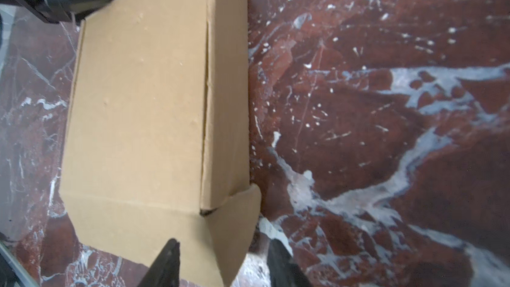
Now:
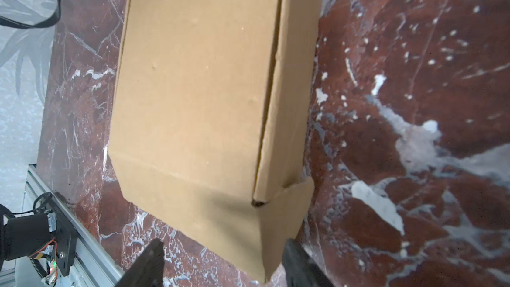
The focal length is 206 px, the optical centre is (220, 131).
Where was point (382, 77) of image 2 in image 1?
[278, 134]
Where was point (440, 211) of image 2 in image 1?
[315, 242]
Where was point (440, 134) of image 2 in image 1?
[313, 181]
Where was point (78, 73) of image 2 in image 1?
[28, 101]
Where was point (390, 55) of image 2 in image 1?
[283, 117]
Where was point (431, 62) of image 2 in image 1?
[307, 125]
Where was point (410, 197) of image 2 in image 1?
[296, 231]
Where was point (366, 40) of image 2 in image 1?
[268, 103]
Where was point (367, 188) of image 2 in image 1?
[269, 224]
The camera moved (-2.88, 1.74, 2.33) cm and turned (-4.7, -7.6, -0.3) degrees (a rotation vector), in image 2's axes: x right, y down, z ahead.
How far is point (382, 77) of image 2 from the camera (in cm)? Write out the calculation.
In image 1: (278, 134)
Lens distortion: small
Corrected for the turn = (278, 134) rotated by (4.7, 7.6, 0.3) degrees = (309, 117)
Shift in x = 309 - 382 = -73 px
Pixels from centre = 309 - 220 = 89 px
Depth = (focal length * move right - pixels from centre * move ahead) / shift = (206 * (-2.88) - 89 * 2.33) / (-73) = (-593.28 - 207.37) / (-73) = -800.65 / (-73) = 11.0 cm
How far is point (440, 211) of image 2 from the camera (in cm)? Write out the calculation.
In image 1: (315, 242)
Lens distortion: small, but non-square pixels can throw off triangulation
Depth ≈ 9.2 cm
